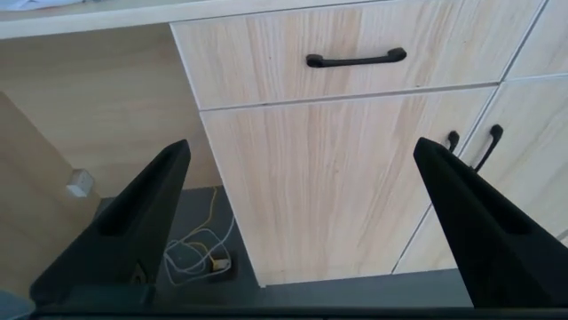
Query: From where the camera stands, is point (380, 83) or point (129, 72) closer? Format: JSON
Result: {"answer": "point (380, 83)"}
Query: i need the depth for the drawer handle at (356, 60)
I need it in centimetres. Format: JSON
Result: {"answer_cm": 37.9}
Query: Depth of point (48, 23) from the viewer, in centimetres? Format: JSON
Result: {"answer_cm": 33.5}
Query: Looking at this photo, is point (302, 97) farther from the camera than point (299, 292)? Format: JSON
Result: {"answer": false}
